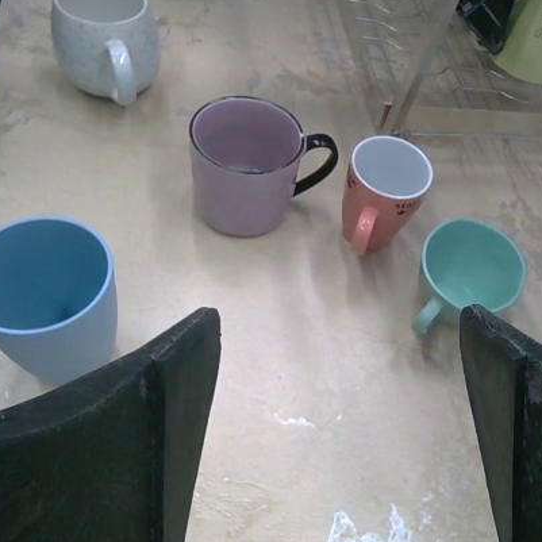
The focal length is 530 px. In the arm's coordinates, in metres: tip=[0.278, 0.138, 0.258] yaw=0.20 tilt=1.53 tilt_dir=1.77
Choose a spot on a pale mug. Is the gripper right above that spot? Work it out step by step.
Pale mug: at (95, 29)
Going straight down, the gripper lands at: (261, 506)
Gap right in the picture: about -0.185 m
Gap up in the picture: about 0.353 m
Picture right, in the arm's axes = (cos(yaw), sin(yaw)) = (cos(0.20), sin(0.20)) = (0.980, 0.199)
Picture up, in the arm's axes = (-sin(yaw), cos(yaw)) = (-0.199, 0.980)
Move = gap right * picture right + gap up * picture up = -0.185 * (0.980, 0.199) + 0.353 * (-0.199, 0.980) = (-0.252, 0.309) m
New position = tip + move = (0.278, 0.138) + (-0.252, 0.309) = (0.026, 0.447) m
Distance to move = sqrt((-0.252)^2 + 0.309^2) = 0.399 m
Lined up (within 0.02 m)? 0.399 >= 0.02, so no
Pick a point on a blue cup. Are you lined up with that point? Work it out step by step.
Blue cup: at (34, 283)
Going straight down, the gripper lands at: (261, 506)
Gap right in the picture: about -0.162 m
Gap up in the picture: about 0.112 m
Picture right, in the arm's axes = (cos(yaw), sin(yaw)) = (cos(0.20), sin(0.20)) = (0.980, 0.199)
Picture up, in the arm's axes = (-sin(yaw), cos(yaw)) = (-0.199, 0.980)
Move = gap right * picture right + gap up * picture up = -0.162 * (0.980, 0.199) + 0.112 * (-0.199, 0.980) = (-0.181, 0.078) m
New position = tip + move = (0.278, 0.138) + (-0.181, 0.078) = (0.097, 0.216) m
Distance to move = sqrt((-0.181)^2 + 0.078^2) = 0.197 m
Lined up (within 0.02 m)? 0.197 >= 0.02, so no
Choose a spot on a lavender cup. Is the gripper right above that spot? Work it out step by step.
Lavender cup: at (248, 143)
Going straight down, the gripper lands at: (261, 506)
Gap right in the picture: about -0.043 m
Gap up in the picture: about 0.284 m
Picture right, in the arm's axes = (cos(yaw), sin(yaw)) = (cos(0.20), sin(0.20)) = (0.980, 0.199)
Picture up, in the arm's axes = (-sin(yaw), cos(yaw)) = (-0.199, 0.980)
Move = gap right * picture right + gap up * picture up = -0.043 * (0.980, 0.199) + 0.284 * (-0.199, 0.980) = (-0.099, 0.270) m
New position = tip + move = (0.278, 0.138) + (-0.099, 0.270) = (0.179, 0.408) m
Distance to move = sqrt((-0.099)^2 + 0.270^2) = 0.288 m
Lined up (within 0.02 m)? 0.288 >= 0.02, so no
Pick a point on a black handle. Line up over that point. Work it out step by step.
Black handle: at (316, 141)
Going straight down, the gripper lands at: (261, 506)
Gap right in the picture: about 0.013 m
Gap up in the picture: about 0.266 m
Picture right, in the arm's axes = (cos(yaw), sin(yaw)) = (cos(0.20), sin(0.20)) = (0.980, 0.199)
Picture up, in the arm's axes = (-sin(yaw), cos(yaw)) = (-0.199, 0.980)
Move = gap right * picture right + gap up * picture up = 0.013 * (0.980, 0.199) + 0.266 * (-0.199, 0.980) = (-0.040, 0.263) m
New position = tip + move = (0.278, 0.138) + (-0.040, 0.263) = (0.238, 0.401) m
Distance to move = sqrt((-0.040)^2 + 0.263^2) = 0.266 m
Already lined up (within 0.02 m)? 0.266 >= 0.02, so no
